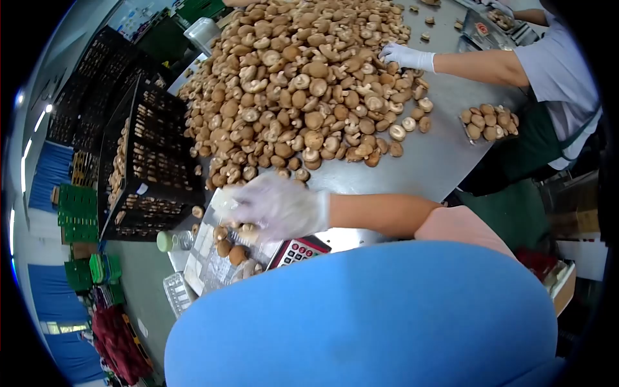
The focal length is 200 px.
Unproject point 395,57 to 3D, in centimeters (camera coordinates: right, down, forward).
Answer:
(23.1, -38.0, 40.8)

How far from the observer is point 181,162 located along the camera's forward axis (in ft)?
1.87

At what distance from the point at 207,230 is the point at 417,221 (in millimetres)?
456

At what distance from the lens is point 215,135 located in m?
0.53

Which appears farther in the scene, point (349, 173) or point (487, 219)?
point (487, 219)

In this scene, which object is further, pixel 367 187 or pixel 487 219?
pixel 487 219

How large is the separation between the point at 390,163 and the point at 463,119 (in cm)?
25.7

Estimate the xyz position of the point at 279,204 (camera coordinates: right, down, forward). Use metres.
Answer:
(-0.044, 0.012, 0.281)

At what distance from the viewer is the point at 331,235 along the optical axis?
1.686 ft

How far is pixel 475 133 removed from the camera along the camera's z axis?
0.36m

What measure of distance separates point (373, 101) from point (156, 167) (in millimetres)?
597

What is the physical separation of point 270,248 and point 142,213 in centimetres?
45.2

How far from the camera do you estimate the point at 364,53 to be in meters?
0.39

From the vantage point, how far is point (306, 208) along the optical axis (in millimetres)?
293

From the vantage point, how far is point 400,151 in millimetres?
425

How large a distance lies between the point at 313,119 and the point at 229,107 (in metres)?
0.23

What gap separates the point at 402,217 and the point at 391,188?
169 mm

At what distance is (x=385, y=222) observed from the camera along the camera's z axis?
292 millimetres

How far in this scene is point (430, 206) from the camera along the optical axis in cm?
29.6

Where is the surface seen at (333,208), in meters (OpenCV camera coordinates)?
(0.035, 0.019, 0.301)
